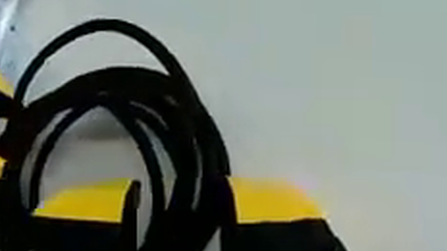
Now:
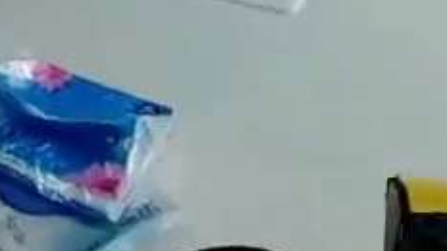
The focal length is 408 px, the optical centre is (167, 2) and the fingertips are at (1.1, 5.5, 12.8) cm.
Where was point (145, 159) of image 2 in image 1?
[0, 13]
